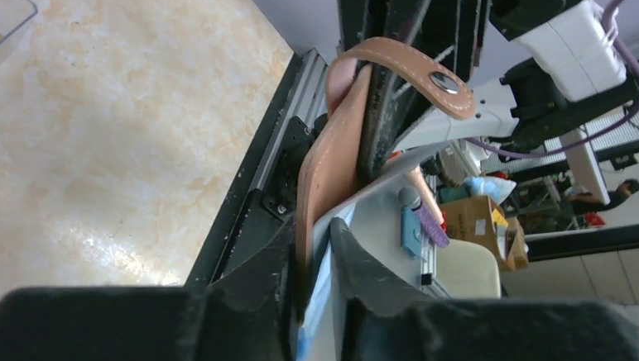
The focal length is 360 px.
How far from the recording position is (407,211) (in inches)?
33.74

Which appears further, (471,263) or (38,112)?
(471,263)

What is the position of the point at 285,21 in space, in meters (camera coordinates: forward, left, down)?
(0.739, 0.070, -0.330)

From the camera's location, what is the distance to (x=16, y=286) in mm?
279

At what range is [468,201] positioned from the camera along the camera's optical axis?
3152 millimetres

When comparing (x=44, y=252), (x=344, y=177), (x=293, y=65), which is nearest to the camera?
(x=344, y=177)

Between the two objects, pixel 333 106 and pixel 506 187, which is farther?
pixel 506 187

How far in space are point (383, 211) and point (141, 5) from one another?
58.9 cm

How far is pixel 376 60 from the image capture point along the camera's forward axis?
0.105m

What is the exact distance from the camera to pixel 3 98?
30.7cm

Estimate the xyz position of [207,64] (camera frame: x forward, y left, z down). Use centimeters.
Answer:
(51.3, 16.2, -16.8)

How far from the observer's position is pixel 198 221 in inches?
16.89

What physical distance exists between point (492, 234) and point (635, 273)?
216.6cm

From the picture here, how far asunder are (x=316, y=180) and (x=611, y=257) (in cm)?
501.4

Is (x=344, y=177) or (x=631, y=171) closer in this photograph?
(x=344, y=177)

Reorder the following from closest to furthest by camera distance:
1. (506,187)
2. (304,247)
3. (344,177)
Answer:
(304,247)
(344,177)
(506,187)

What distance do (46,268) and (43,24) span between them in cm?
24.2

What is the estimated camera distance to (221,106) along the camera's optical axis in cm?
51.2

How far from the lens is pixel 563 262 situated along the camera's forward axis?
413.7 centimetres

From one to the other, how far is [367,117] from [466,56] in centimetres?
7.2

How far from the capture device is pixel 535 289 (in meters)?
4.289

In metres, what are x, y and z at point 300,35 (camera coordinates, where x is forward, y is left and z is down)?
(0.758, 0.040, -0.308)

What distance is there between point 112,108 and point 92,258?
0.531 feet
